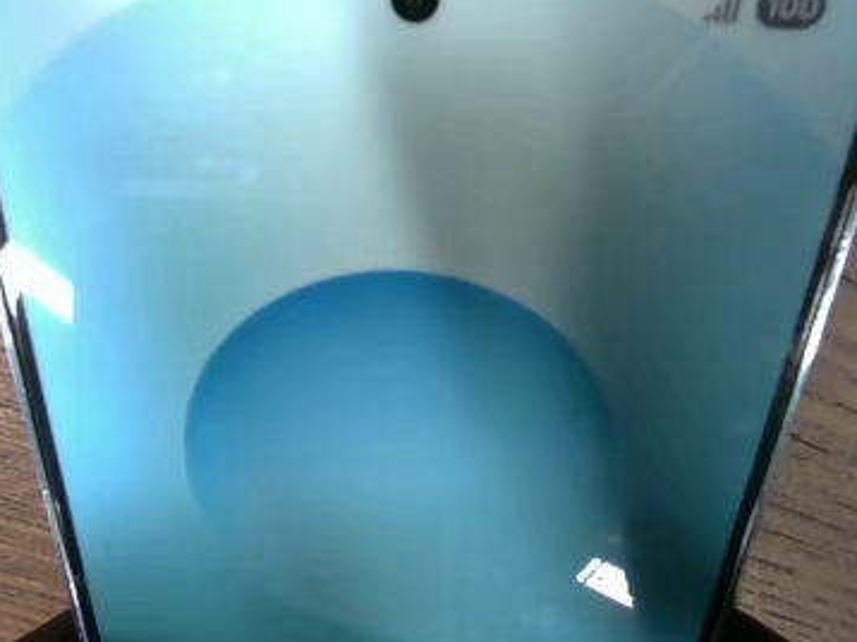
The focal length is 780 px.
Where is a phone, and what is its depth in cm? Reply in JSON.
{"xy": [420, 192], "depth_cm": 6.2}
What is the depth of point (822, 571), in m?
0.090
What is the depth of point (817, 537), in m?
0.088
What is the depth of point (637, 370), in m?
0.069
